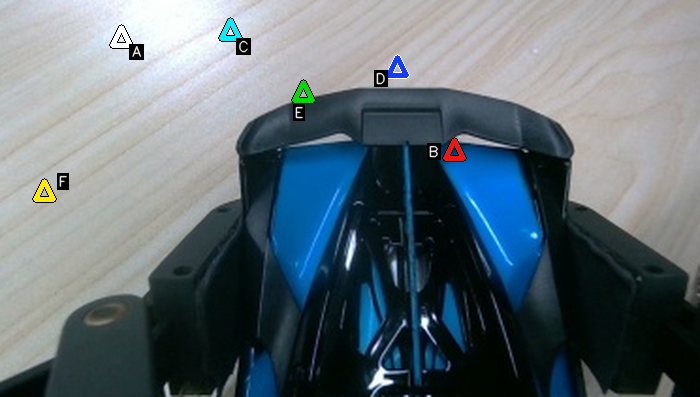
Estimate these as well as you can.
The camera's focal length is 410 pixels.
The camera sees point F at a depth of 0.12 m.
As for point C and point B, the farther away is point C.
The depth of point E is 0.13 m.
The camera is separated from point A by 0.14 m.
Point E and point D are 0.03 m apart.
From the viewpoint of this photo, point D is 0.14 m away.
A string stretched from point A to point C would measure 0.04 m.
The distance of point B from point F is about 0.11 m.
